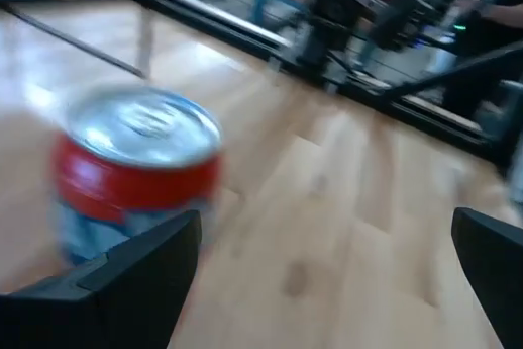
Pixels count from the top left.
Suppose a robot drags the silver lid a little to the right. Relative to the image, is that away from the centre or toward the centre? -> toward the centre
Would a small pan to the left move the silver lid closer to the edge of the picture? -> no
